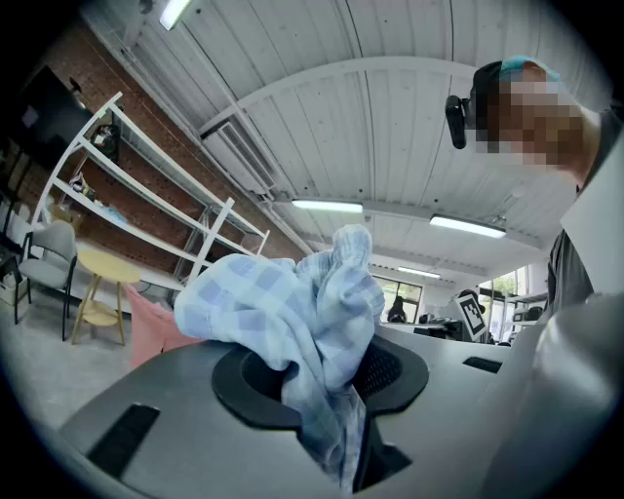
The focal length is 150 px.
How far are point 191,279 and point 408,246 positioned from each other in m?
4.374

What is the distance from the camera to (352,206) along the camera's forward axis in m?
2.100

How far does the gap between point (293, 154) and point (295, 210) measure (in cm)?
170.9

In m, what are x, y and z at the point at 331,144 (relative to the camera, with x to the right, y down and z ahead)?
(0.210, -1.341, 1.648)

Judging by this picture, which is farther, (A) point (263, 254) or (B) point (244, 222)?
(A) point (263, 254)

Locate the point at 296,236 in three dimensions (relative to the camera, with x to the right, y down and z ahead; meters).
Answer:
(-0.515, -0.381, 4.251)

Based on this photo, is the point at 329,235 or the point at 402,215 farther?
the point at 329,235

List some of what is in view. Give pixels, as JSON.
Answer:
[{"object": "cloth", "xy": [292, 321]}]

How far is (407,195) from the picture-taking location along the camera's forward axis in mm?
1949

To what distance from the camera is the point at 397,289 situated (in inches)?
207.53

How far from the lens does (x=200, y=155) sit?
1823 mm

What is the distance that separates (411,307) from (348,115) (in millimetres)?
6181

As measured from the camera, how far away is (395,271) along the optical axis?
17.719ft

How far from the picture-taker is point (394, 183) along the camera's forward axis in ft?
6.069

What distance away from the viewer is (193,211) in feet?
6.563

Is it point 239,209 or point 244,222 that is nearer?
point 244,222

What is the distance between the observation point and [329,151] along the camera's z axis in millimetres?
1759

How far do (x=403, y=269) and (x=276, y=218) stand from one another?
3.728 m
